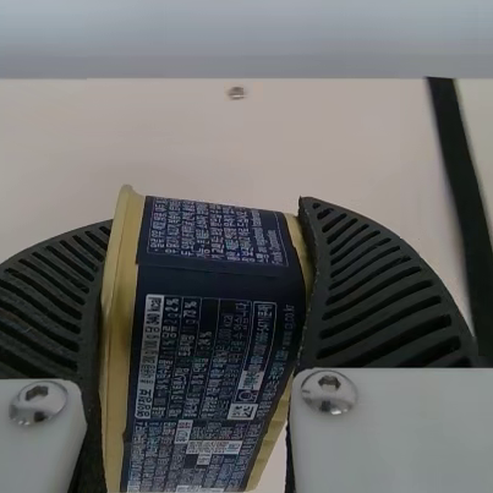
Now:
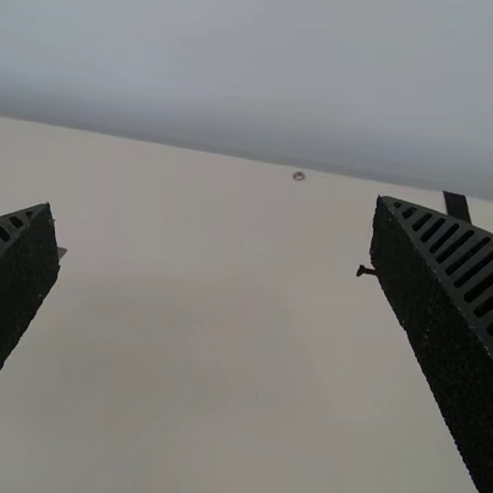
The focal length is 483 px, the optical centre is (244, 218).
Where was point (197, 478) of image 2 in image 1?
out of view
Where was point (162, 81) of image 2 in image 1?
out of view
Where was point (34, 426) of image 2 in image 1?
out of view
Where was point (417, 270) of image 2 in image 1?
on the gripper
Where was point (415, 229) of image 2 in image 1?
on the gripper
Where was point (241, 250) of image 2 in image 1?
hidden
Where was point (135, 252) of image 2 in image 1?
hidden
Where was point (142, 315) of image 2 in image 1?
hidden
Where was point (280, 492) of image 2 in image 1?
out of view
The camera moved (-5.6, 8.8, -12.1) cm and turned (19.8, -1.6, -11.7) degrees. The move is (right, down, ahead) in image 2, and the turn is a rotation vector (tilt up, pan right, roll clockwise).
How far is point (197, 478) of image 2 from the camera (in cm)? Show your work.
In image 1: out of view, so can't triangulate
Depth by eye: about 29.6 cm
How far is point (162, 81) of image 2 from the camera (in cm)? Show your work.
In image 1: out of view, so can't triangulate
Depth by eye: about 59.4 cm
